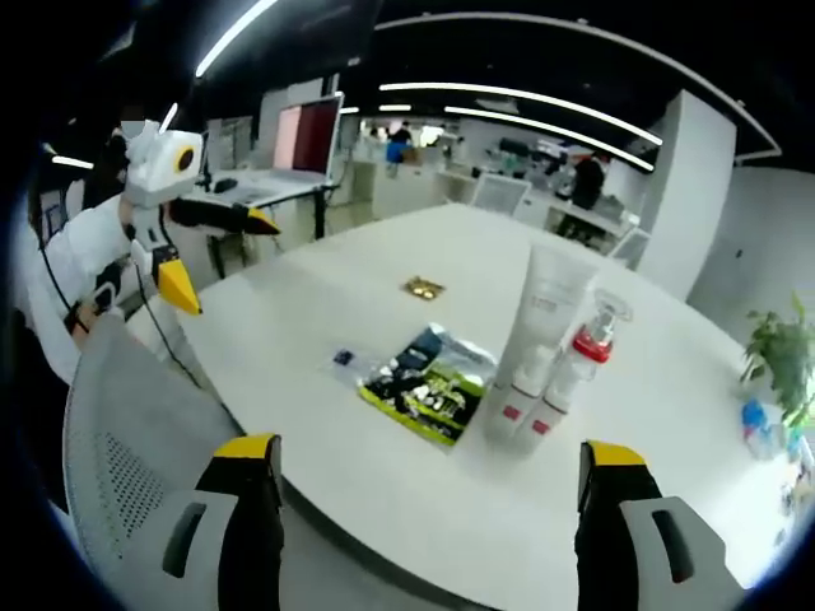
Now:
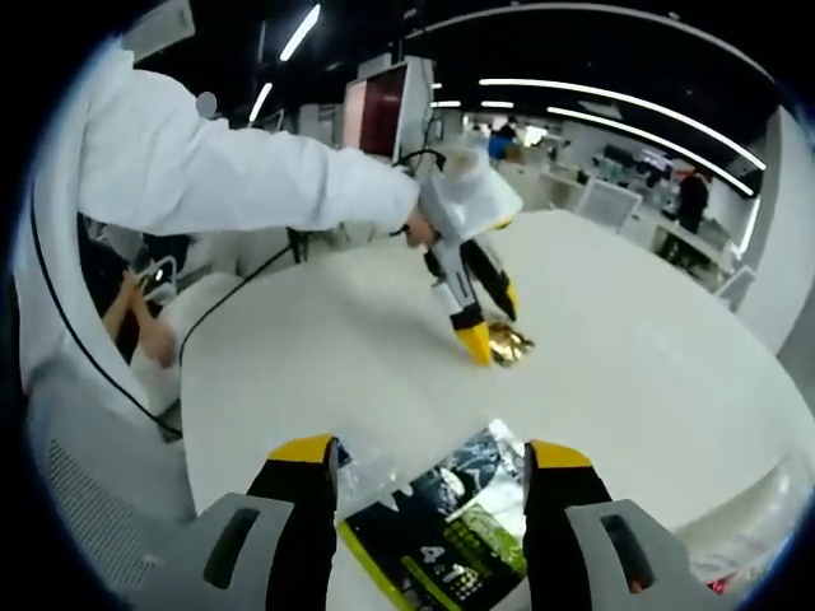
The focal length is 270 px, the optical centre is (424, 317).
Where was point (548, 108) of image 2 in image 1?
[445, 108]
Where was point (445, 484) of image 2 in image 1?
[414, 357]
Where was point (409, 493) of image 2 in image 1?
[396, 364]
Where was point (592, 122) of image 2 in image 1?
[490, 118]
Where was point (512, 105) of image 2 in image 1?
[410, 107]
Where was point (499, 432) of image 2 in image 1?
[437, 329]
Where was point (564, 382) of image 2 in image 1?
[469, 304]
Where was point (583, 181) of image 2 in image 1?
[477, 175]
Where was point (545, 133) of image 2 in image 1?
[441, 131]
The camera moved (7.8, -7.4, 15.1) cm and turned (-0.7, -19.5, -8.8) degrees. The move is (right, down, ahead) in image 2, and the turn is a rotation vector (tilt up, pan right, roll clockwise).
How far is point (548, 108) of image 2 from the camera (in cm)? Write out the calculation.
Match in image 1: (445, 108)
Lens distortion: too large to triangulate
Estimated depth ≈ 320.4 cm
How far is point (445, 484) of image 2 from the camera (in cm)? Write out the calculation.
Match in image 1: (414, 357)
Lens distortion: too large to triangulate
Estimated depth ≈ 17.5 cm
